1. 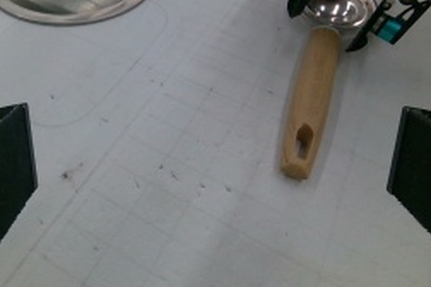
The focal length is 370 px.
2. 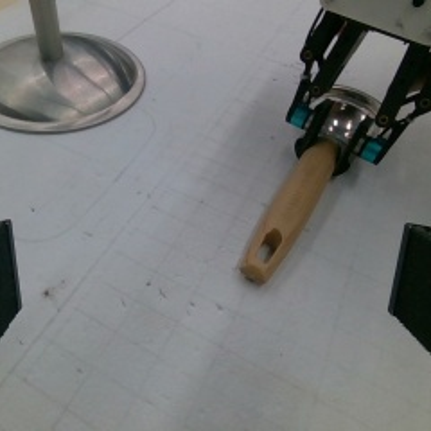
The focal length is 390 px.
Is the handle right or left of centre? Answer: right
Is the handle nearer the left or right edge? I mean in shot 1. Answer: right
